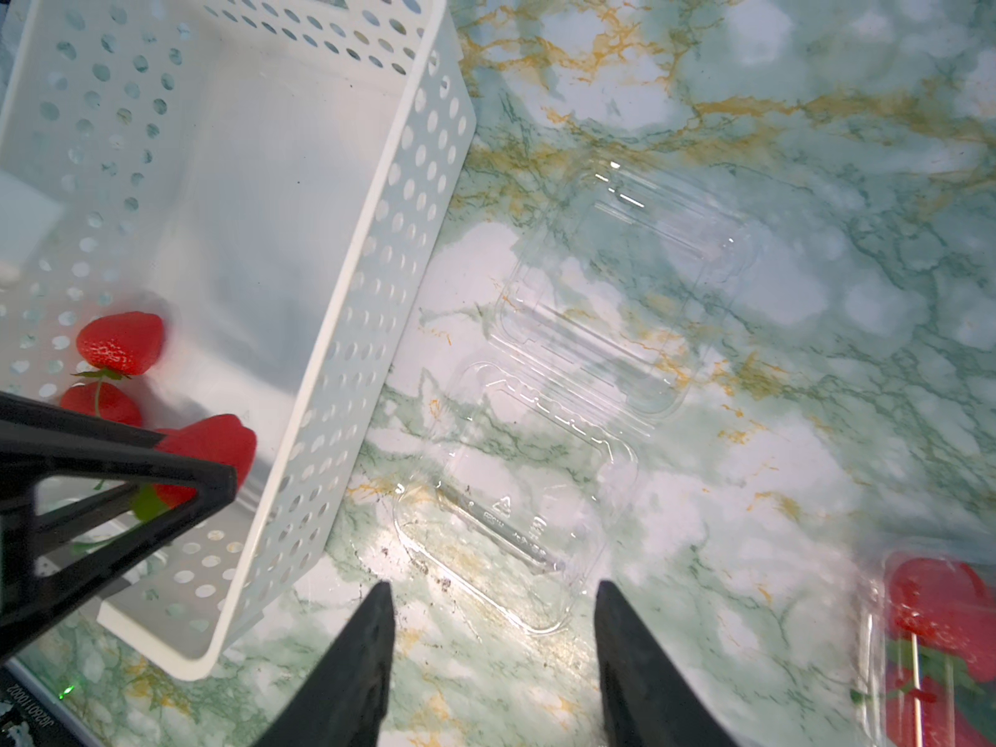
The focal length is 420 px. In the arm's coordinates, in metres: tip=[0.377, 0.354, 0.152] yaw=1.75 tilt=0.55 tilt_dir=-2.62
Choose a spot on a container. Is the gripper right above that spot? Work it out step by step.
Container: at (519, 491)
Going straight down, the gripper lands at: (534, 478)
Error right in the picture ≈ -0.008 m
Error up in the picture ≈ -0.007 m
Picture right, in the arm's axes = (cos(yaw), sin(yaw)) = (cos(1.75), sin(1.75)) = (-0.178, 0.984)
Picture up, in the arm's axes = (-sin(yaw), cos(yaw)) = (-0.984, -0.178)
Move = error right · picture right + error up · picture up = -0.008 · (-0.178, 0.984) + (-0.007) · (-0.984, -0.178) = (0.008, -0.007) m
Goal = tip + move = (0.377, 0.354) + (0.008, -0.007) = (0.385, 0.347) m
Length of the move = √(0.008² + (-0.007)²) = 0.011 m
Lined up (within 0.02 m)? 0.011 < 0.02, so yes
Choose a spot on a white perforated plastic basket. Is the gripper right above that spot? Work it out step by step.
White perforated plastic basket: at (248, 142)
Going straight down, the gripper lands at: (534, 478)
Error right in the picture ≈ -0.186 m
Error up in the picture ≈ 0.196 m
Picture right, in the arm's axes = (cos(yaw), sin(yaw)) = (cos(1.75), sin(1.75)) = (-0.178, 0.984)
Picture up, in the arm's axes = (-sin(yaw), cos(yaw)) = (-0.984, -0.178)
Move = error right · picture right + error up · picture up = -0.186 · (-0.178, 0.984) + 0.196 · (-0.984, -0.178) = (-0.160, -0.218) m
Goal = tip + move = (0.377, 0.354) + (-0.160, -0.218) = (0.217, 0.136) m
Length of the move = √((-0.160)² + (-0.218)²) = 0.270 m
Lined up (within 0.02 m)? 0.270 ≥ 0.02, so no
